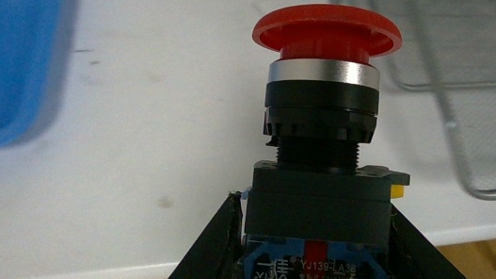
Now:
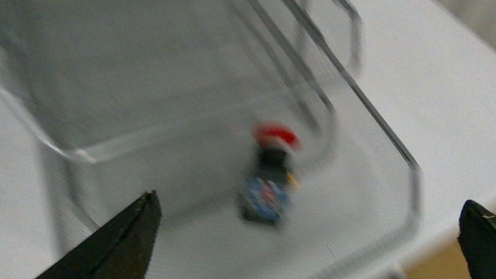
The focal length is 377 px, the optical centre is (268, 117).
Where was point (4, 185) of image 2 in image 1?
[267, 6]
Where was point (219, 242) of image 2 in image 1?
[466, 112]
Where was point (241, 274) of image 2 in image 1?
[486, 146]
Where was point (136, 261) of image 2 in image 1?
on the gripper
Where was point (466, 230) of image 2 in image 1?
on the gripper
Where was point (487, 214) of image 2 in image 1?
on the gripper
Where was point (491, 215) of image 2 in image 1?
on the gripper
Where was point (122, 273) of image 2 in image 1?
on the gripper
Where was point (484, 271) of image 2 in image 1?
on the gripper
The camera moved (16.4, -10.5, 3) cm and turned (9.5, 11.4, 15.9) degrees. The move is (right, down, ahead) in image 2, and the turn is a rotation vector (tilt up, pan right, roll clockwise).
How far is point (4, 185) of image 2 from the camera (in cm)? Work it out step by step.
Same point in image 1: (267, 6)
Lens distortion: small
Without the rotation = (267, 6) rotated by (-9.5, -11.4, -15.9) degrees = (171, 83)
Parallax in x = 171 - 4 = 167 px
Pixels from centre = 171 - 268 = -97 px
Depth = (focal length * move right - pixels from centre * move ahead) / parallax = (377 * 16.4 - (-97) * 3) / 167 = (6182.8 - (-291)) / 167 = 6473.8 / 167 = 38.8 cm
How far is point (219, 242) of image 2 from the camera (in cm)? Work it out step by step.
Same point in image 1: (466, 112)
Lens distortion: small
Without the rotation = (466, 112) rotated by (-9.5, -11.4, -15.9) degrees = (379, 132)
Parallax in x = 379 - 219 = 160 px
Pixels from centre = 379 - 268 = 111 px
Depth = (focal length * move right - pixels from centre * move ahead) / parallax = (377 * 16.4 - 111 * 3) / 160 = (6182.8 - 333) / 160 = 5849.8 / 160 = 36.6 cm
